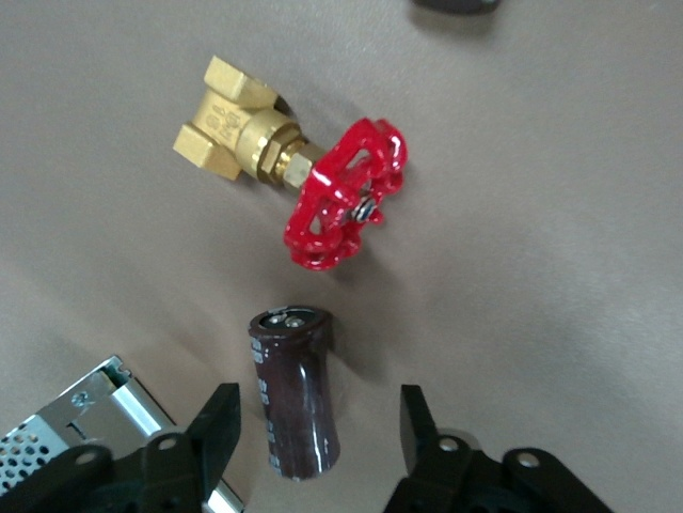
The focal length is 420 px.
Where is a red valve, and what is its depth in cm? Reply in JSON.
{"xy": [347, 184], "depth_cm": 11.4}
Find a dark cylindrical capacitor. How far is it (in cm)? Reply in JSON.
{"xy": [290, 336], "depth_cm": 14.5}
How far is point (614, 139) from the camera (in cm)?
14.3
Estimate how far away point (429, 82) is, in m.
0.14
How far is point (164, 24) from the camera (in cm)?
15.0
